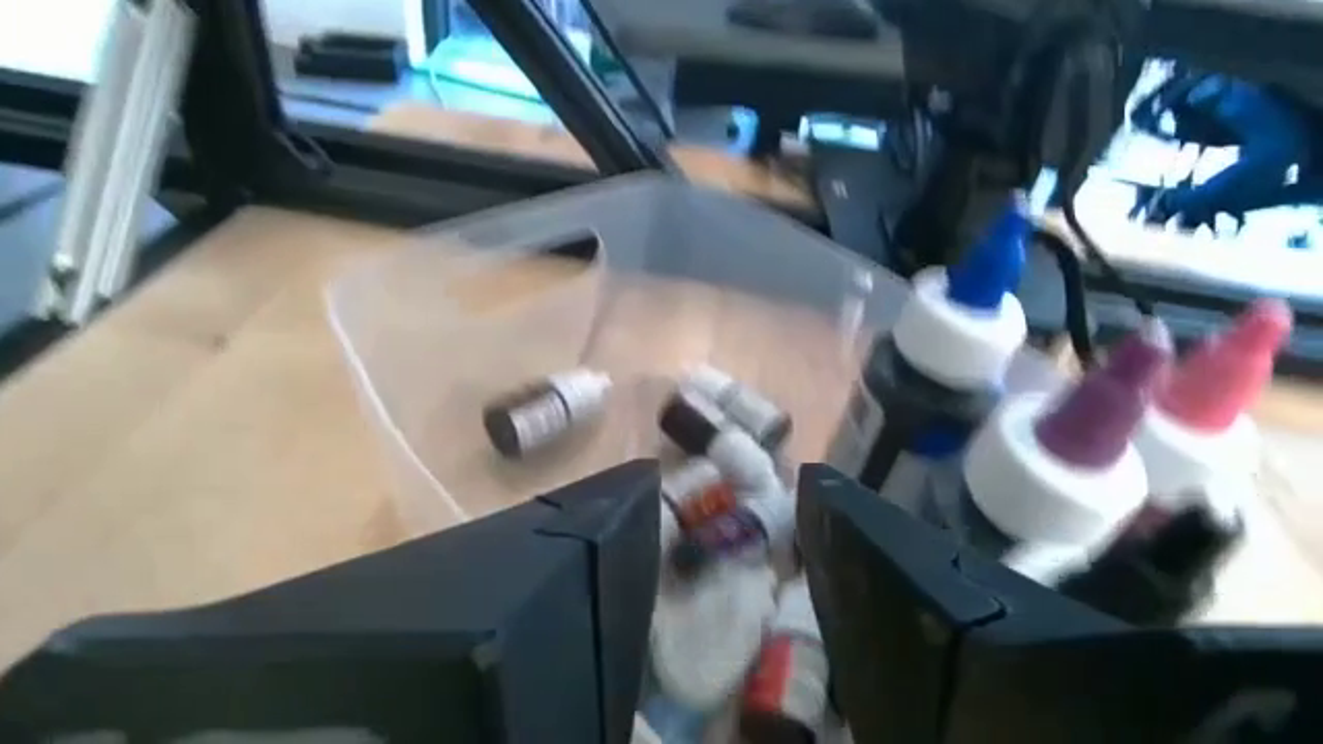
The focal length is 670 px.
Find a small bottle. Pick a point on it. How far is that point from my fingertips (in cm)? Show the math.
Where the fingertips would meet: at (739, 490), depth ≈ 10.9 cm
Small bottle: at (534, 414), depth ≈ 22.6 cm
Ahead = object depth - fingertip depth = 22.6 - 10.9 = 11.7 cm
Right of the fingertips ≈ -5.8 cm
Down from the fingertips ≈ -0.6 cm
Distance = √(ahead² + right² + down²) = √(11.7² + (-5.8)² + (-0.6)²) = 13.1 cm
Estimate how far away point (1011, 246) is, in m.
0.146
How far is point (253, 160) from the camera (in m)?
0.323
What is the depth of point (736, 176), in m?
0.450
